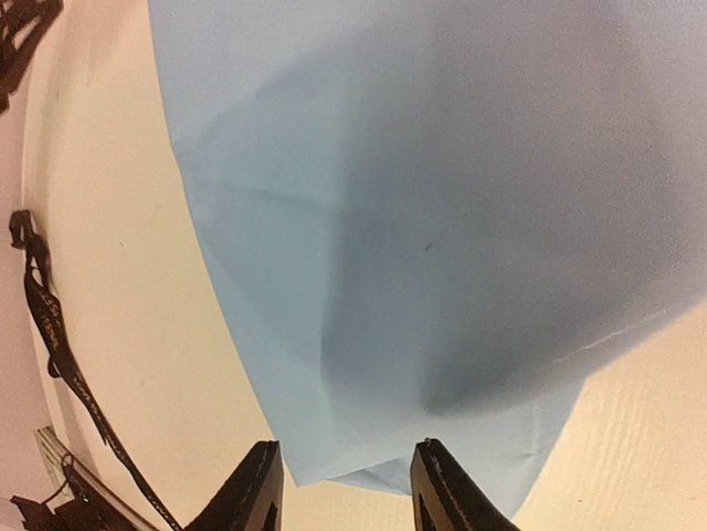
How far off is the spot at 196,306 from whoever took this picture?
Roughly 23.7 cm.

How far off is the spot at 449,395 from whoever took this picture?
Roughly 16.5 cm.

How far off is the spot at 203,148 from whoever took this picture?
Roughly 21.8 cm.

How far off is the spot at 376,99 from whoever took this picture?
Roughly 16.4 cm.

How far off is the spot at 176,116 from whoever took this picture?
Roughly 22.9 cm.

